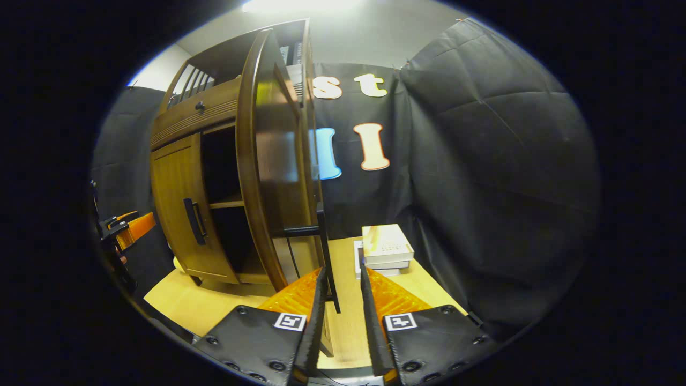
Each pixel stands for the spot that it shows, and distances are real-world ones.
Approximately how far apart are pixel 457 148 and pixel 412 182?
0.47m

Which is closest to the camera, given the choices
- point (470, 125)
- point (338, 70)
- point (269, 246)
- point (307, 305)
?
point (307, 305)

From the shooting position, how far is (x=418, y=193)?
3.526 ft

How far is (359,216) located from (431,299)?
0.77 metres

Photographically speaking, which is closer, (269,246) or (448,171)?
(269,246)

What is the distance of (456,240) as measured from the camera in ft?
2.41

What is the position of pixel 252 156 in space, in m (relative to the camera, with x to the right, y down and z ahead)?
(-0.057, -0.029, 0.093)

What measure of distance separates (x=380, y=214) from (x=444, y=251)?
51.1cm

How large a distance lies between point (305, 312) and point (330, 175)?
39.37 inches

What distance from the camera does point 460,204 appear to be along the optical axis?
0.73 m

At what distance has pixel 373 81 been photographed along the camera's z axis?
108.7cm

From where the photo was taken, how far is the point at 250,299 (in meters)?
0.39

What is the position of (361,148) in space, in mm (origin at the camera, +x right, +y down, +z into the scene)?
(115, -362, 1085)

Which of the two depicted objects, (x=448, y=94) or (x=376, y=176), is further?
(x=376, y=176)

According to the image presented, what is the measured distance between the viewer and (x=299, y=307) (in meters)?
0.07

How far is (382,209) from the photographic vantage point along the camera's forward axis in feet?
3.78

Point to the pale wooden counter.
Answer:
(198, 305)

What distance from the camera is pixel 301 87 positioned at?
1.136 ft
